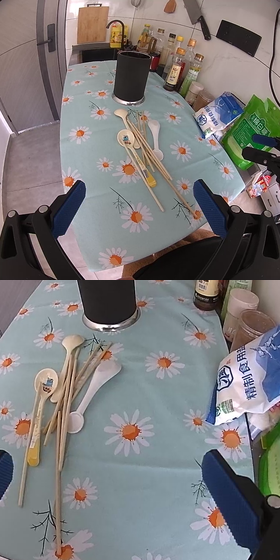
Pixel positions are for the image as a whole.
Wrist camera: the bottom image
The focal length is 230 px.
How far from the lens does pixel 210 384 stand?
1.120ft

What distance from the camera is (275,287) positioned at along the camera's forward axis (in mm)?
285

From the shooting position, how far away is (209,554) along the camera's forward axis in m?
0.22

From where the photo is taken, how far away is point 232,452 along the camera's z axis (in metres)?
0.29

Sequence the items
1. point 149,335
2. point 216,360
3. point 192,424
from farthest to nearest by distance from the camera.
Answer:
point 149,335, point 216,360, point 192,424

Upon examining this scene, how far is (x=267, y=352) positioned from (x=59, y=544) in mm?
334

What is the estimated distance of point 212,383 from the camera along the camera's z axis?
0.34 m

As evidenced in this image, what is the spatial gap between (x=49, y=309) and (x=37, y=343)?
123 millimetres

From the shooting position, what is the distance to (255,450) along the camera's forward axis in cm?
28.7

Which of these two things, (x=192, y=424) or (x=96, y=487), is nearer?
(x=96, y=487)

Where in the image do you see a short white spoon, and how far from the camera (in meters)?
[95, 385], 0.329 meters

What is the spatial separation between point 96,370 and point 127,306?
15.1 cm

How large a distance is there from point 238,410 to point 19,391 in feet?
1.09

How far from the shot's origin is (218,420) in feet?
1.00

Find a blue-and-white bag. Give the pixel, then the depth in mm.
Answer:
(265, 374), 257 mm

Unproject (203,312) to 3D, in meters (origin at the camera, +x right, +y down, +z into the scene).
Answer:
(0.139, -0.219, 0.438)

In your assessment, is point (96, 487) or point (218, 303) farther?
point (218, 303)

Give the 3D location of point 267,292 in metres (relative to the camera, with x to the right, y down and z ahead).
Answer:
(0.230, -0.205, 0.314)

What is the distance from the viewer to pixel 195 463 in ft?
0.92
